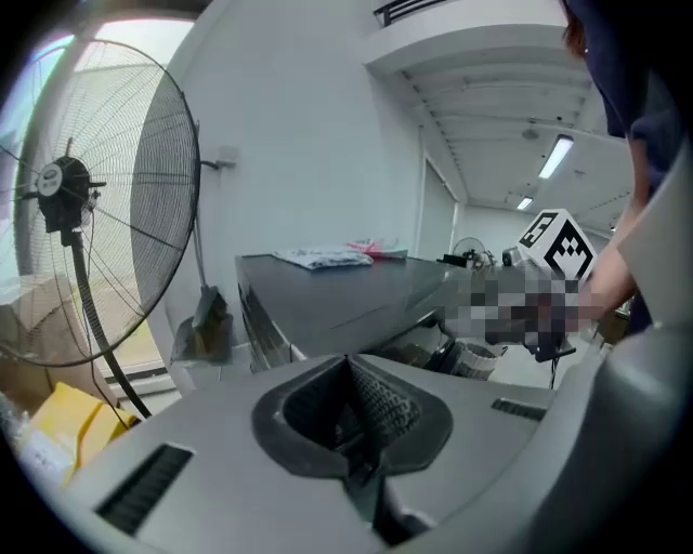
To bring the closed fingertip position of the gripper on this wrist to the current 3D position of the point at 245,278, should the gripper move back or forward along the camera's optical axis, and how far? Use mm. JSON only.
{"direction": "forward", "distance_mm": 174}

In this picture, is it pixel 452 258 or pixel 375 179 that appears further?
pixel 452 258

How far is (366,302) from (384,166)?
59.58 inches

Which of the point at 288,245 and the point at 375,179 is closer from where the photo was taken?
the point at 288,245

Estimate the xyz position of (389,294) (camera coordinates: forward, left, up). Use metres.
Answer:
(0.237, -0.065, -0.034)

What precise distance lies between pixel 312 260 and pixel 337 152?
3.048 ft

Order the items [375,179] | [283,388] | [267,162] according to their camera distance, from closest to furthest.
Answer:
1. [283,388]
2. [267,162]
3. [375,179]

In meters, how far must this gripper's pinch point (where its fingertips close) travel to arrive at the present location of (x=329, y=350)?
0.03

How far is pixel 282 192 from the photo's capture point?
749 mm

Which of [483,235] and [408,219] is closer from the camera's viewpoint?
[408,219]

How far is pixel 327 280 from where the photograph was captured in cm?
29.1

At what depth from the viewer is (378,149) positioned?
1186 mm

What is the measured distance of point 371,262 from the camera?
0.46 meters

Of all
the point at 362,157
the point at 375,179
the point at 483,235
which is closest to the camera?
the point at 362,157

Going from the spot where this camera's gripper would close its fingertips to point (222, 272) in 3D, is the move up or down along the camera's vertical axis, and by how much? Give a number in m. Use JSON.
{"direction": "up", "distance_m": 0.054}

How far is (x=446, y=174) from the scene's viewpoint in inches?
108.60

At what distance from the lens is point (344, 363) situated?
103mm

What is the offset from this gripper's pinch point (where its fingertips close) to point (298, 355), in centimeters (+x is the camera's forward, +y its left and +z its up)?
(0.8, 4.5, -1.2)

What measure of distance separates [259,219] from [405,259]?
672mm

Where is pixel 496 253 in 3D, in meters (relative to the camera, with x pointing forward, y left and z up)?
(3.658, -4.291, 0.530)

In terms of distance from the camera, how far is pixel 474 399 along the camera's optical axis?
46 mm

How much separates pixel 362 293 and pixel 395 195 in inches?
62.45

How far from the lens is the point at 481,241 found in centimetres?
395.1

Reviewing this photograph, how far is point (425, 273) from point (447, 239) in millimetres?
4305

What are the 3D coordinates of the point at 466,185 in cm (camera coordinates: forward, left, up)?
(347.9, -322.4, 232.3)

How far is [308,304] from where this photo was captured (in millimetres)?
178

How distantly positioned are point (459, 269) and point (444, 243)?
12.548ft
